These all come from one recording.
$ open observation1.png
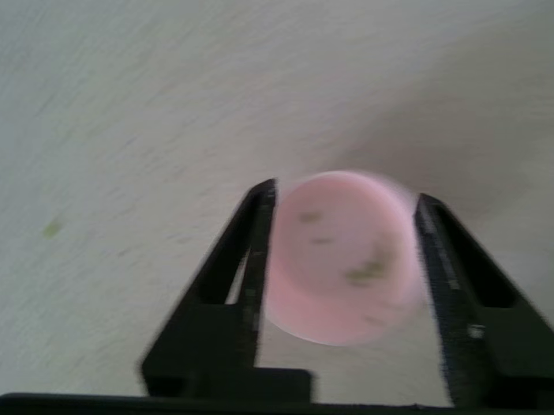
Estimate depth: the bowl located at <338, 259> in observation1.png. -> 0.281 m.
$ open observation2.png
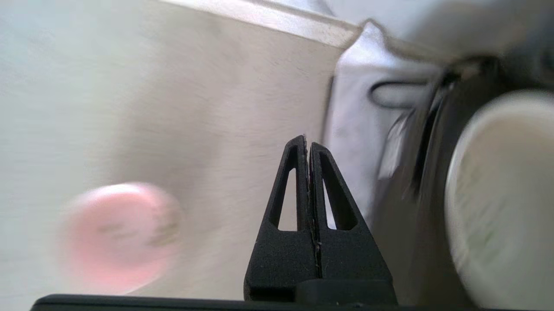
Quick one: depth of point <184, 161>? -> 0.383 m.
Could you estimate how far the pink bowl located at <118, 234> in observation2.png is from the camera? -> 0.351 m.
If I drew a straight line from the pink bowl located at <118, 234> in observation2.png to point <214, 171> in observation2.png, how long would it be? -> 0.142 m.
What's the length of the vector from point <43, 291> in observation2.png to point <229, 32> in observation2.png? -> 0.417 m.
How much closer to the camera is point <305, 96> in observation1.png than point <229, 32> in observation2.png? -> 0.165 m.
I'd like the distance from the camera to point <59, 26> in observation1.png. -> 0.260 m.
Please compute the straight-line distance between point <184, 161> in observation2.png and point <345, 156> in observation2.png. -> 0.227 m.
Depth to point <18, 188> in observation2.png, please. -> 0.344 m.
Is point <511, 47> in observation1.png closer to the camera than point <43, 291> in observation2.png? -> Yep.
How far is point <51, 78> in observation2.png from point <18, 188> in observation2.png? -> 0.147 m.
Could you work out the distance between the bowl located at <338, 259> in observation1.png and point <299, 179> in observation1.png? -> 0.067 m.
